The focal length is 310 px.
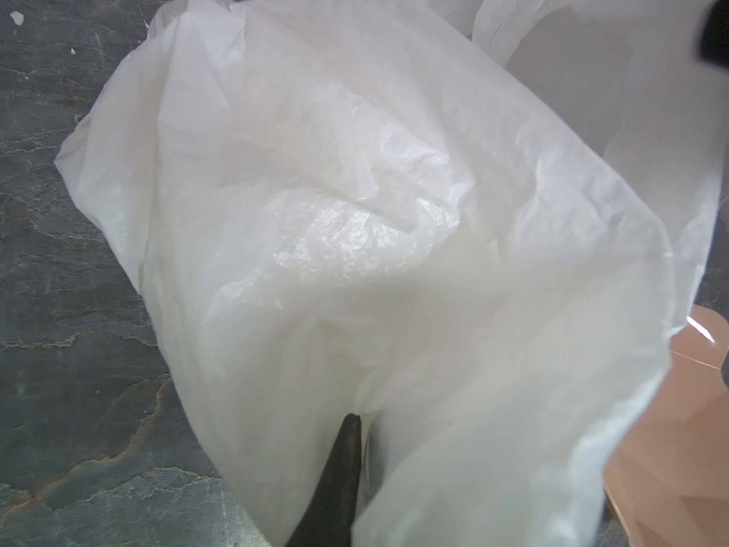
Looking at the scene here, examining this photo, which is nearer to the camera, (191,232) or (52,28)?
(191,232)

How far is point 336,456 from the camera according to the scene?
0.242ft

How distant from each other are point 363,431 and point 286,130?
3.30 inches

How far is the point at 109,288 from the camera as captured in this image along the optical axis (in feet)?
0.586

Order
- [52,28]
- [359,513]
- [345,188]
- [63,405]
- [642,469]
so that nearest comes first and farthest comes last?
1. [359,513]
2. [345,188]
3. [63,405]
4. [52,28]
5. [642,469]

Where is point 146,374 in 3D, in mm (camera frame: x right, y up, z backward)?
(-121, -53, -175)

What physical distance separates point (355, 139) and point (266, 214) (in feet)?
0.106

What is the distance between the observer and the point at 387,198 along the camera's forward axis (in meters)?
0.084

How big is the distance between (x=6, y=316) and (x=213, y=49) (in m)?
0.172

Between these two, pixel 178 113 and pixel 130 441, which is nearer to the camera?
pixel 178 113

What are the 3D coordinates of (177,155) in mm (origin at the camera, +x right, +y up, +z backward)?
(-51, 30, -83)

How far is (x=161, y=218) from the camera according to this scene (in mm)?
81

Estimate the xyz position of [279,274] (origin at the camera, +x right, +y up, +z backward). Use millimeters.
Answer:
(-23, 0, -83)

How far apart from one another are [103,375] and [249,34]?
17.5cm

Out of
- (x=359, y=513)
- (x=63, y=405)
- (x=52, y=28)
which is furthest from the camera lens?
(x=52, y=28)

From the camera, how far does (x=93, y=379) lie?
0.166 metres

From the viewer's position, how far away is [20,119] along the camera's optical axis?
7.22 inches

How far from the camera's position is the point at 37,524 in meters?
0.147

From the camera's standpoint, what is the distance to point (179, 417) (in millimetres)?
176

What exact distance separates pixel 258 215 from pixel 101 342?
155mm

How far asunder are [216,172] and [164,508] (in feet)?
0.564

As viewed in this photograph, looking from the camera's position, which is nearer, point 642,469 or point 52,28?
point 52,28

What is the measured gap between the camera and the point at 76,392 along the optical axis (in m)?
0.163
